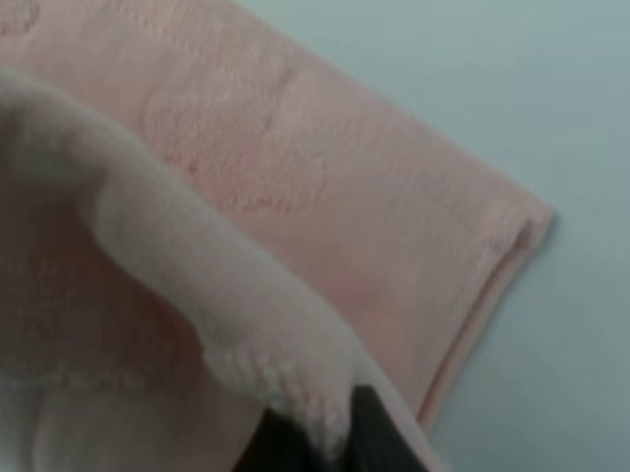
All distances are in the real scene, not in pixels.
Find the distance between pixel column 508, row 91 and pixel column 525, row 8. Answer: 1.0 in
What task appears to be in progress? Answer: The gripper appears to be handling or folding a cloth.
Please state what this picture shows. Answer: The picture shows a close, blurry view of a soft pink cloth on a pale surface, with a dark object at the bottom edge.
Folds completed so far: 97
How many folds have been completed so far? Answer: A total of 97 folds have been completed so far.
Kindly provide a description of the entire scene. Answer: A pink fabric item with a raised pattern lies on a smooth, pale blue-green surface. A lighter fold of fabric runs diagonally across the view, and dark tips, apparently those of the gripper, are visible at the bottom edge. The image is rather blurry.
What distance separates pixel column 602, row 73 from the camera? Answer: 8.3 in
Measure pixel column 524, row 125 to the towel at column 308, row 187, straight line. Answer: 2.6 in
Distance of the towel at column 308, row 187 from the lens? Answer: 7.6 in
